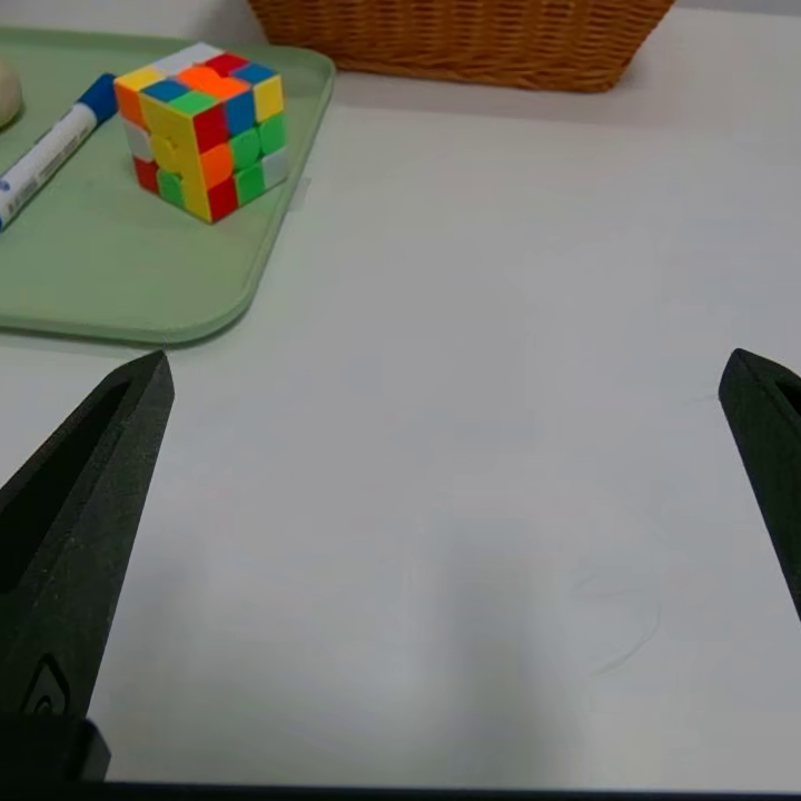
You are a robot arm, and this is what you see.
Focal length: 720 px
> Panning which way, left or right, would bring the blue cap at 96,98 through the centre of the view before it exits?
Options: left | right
left
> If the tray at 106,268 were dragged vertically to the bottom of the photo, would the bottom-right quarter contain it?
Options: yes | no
no
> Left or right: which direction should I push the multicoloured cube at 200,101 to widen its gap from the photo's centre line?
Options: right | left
left
